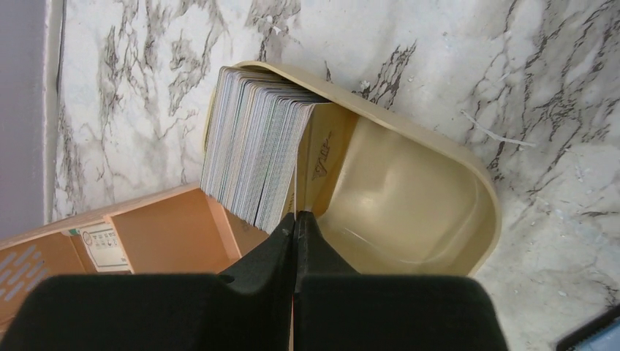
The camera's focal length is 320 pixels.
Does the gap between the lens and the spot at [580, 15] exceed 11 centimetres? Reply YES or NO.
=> YES
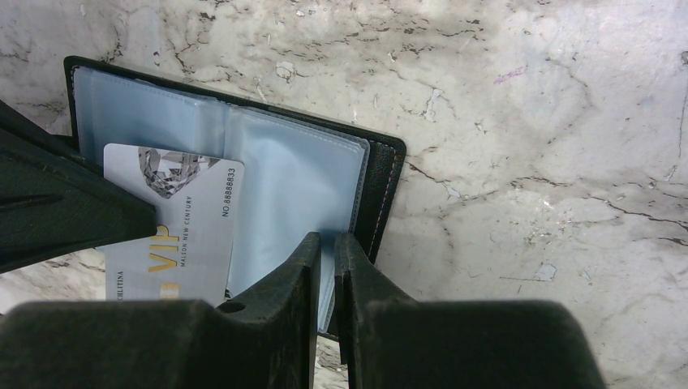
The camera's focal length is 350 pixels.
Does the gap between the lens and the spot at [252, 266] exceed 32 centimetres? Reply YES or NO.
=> NO
